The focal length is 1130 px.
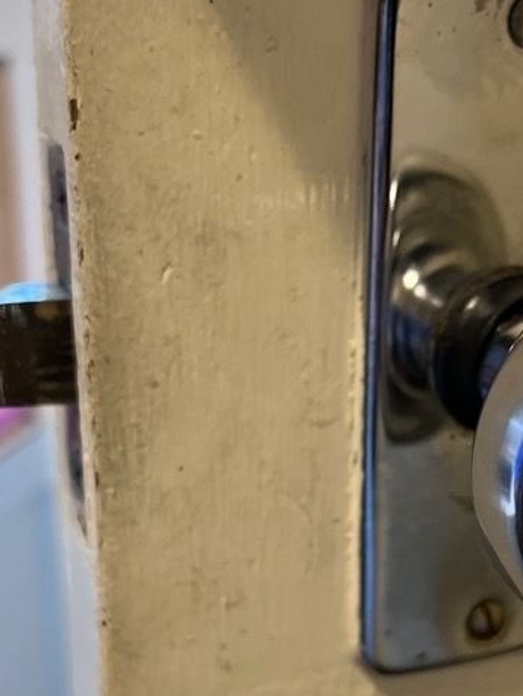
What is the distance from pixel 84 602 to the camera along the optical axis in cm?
20

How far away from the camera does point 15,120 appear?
30.9 inches

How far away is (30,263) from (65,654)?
272 mm

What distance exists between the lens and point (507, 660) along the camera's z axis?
7.7 inches

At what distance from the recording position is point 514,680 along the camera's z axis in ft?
0.65

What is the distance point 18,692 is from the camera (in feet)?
2.41

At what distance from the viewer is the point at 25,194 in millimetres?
789

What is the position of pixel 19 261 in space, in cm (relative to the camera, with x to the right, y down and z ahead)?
(-17, -6, 81)

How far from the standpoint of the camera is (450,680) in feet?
0.63

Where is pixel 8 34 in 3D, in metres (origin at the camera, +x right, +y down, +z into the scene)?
(-0.16, -0.20, 0.78)

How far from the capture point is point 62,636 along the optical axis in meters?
0.79

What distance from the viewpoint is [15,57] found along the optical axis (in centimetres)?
78

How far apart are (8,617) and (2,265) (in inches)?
9.8

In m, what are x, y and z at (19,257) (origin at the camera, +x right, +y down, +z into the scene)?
(-0.17, -0.06, 0.81)
